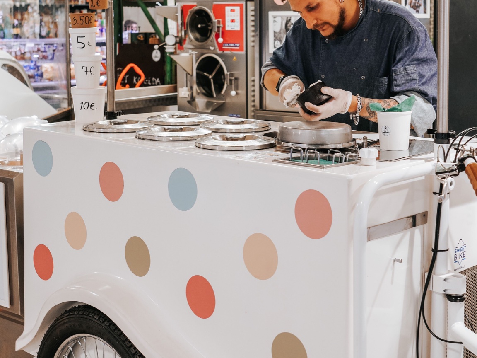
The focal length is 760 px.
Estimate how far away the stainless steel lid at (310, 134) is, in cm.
203.9
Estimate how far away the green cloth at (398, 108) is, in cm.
205.5
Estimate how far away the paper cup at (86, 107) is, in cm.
293.8
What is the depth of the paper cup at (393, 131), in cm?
200.2
